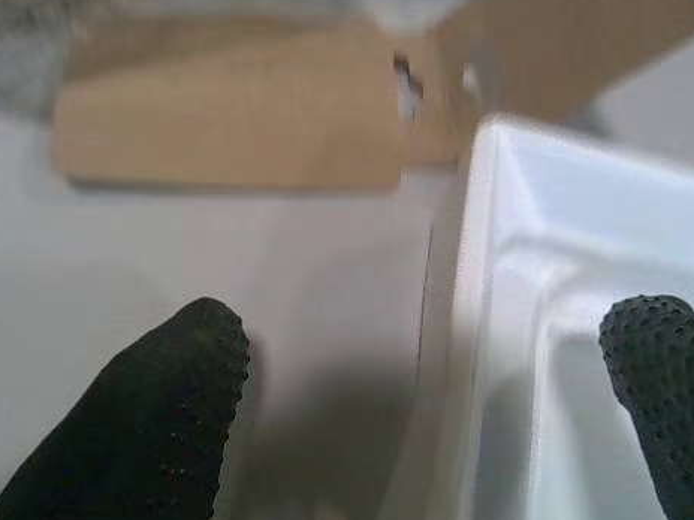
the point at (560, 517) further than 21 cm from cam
no
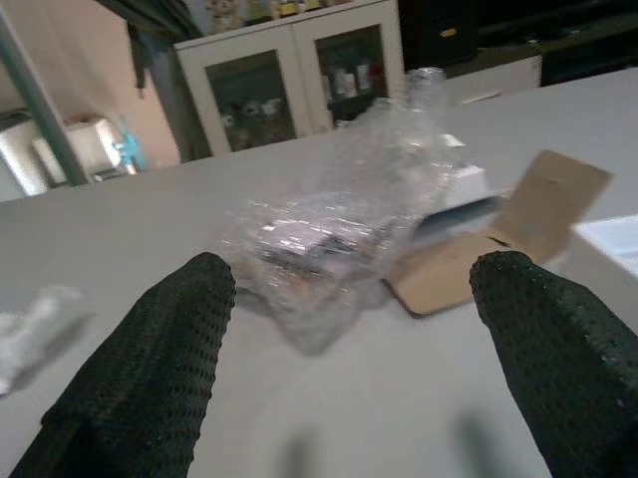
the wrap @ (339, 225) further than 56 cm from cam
no
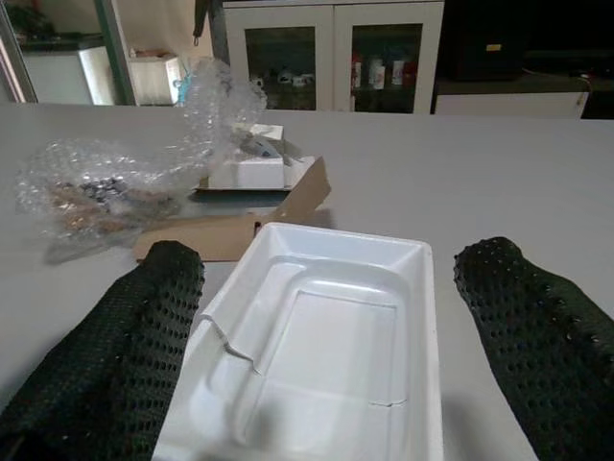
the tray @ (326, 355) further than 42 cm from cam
no
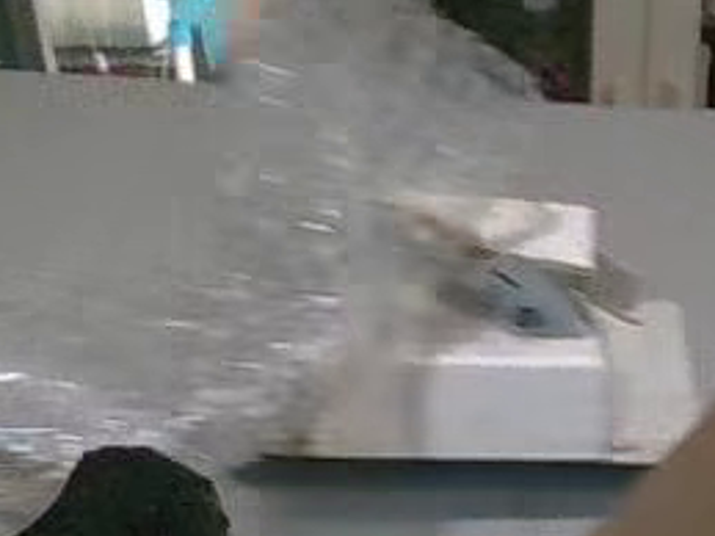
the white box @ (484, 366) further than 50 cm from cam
no
